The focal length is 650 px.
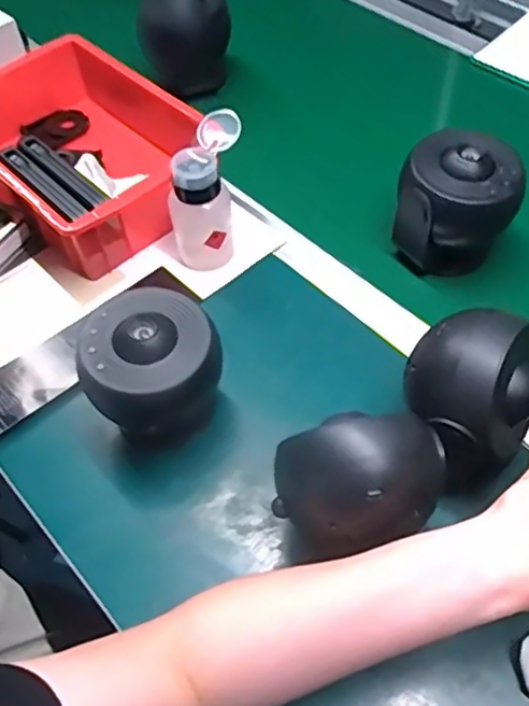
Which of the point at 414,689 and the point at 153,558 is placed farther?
the point at 153,558

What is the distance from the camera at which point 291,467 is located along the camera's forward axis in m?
0.445

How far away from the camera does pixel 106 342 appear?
506 millimetres

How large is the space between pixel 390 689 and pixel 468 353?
0.243 metres

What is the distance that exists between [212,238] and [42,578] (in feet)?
2.636

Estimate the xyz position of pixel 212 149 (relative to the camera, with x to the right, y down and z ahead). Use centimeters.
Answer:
(-4.9, -19.1, 62.2)

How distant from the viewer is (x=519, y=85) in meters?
0.856

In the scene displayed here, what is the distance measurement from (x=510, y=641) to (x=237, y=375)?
1.044 feet

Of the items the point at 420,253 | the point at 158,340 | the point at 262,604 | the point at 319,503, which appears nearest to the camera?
the point at 262,604

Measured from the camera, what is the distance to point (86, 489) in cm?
54.6

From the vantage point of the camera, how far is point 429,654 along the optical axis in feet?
1.517

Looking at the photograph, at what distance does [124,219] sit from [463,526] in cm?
46.7

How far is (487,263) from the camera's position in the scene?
3.058ft

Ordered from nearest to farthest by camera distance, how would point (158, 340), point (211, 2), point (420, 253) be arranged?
point (158, 340) → point (420, 253) → point (211, 2)

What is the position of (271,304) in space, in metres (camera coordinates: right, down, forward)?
(0.007, -0.048, 0.649)

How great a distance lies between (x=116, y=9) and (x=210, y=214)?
79.4 centimetres

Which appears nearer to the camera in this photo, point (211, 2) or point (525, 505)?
point (525, 505)

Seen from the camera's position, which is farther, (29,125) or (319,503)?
(29,125)

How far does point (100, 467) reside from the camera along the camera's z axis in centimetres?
56.3

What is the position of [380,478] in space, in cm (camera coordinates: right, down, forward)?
(7.4, 8.0, 41.1)

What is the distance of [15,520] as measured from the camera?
1196 mm

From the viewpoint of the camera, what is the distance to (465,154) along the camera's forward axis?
608mm
